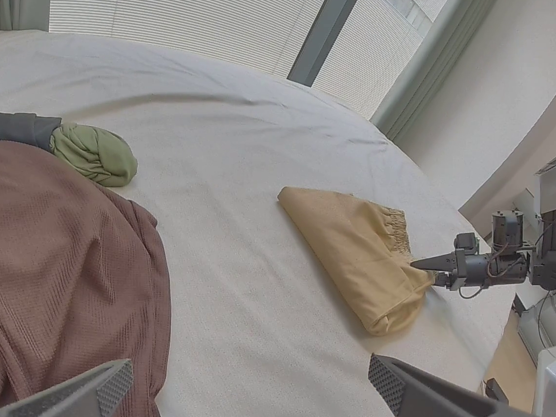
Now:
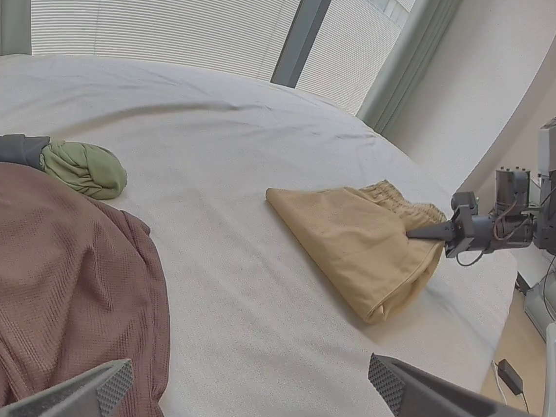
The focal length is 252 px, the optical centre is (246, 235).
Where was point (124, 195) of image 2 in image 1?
[133, 184]
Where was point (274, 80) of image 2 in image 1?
[291, 77]
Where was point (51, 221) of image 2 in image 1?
[57, 207]
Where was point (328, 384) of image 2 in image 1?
[322, 391]
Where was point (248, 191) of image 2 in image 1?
[258, 190]
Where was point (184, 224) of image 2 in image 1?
[192, 219]
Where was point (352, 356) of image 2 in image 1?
[348, 366]
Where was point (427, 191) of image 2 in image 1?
[435, 204]
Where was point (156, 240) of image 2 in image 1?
[163, 234]
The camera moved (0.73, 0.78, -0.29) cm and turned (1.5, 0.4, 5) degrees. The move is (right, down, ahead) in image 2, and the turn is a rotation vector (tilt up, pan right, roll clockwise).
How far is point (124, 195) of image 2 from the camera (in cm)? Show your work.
In image 1: (133, 184)
Lens distortion: too large to triangulate
Depth: about 32.8 cm
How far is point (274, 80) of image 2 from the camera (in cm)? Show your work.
In image 1: (291, 77)
Lens distortion: too large to triangulate
Depth: about 140.9 cm
